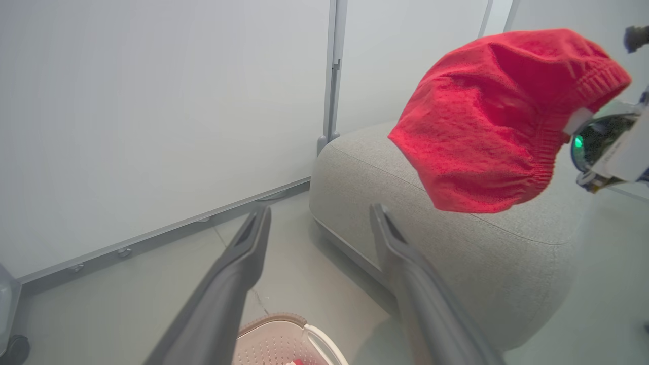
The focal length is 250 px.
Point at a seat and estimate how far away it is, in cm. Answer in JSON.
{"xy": [456, 244], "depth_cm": 40.2}
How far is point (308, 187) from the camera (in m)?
1.049
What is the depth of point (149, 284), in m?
0.621
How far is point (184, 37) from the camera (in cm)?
54.7
